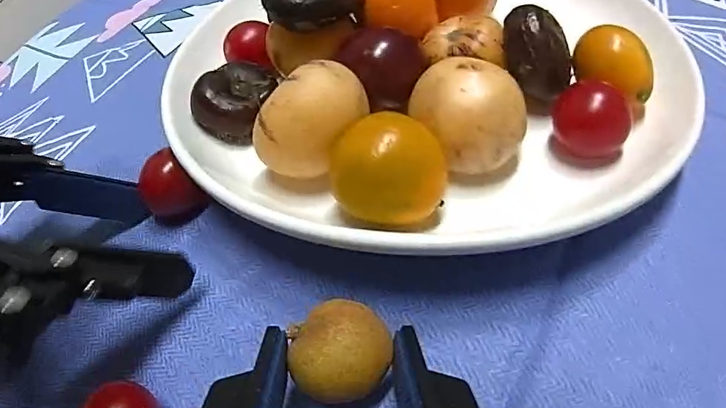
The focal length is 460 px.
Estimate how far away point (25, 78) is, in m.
0.356
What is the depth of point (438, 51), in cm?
18.2
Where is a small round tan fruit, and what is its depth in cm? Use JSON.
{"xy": [339, 351], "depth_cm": 11.4}
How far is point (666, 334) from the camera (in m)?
0.121
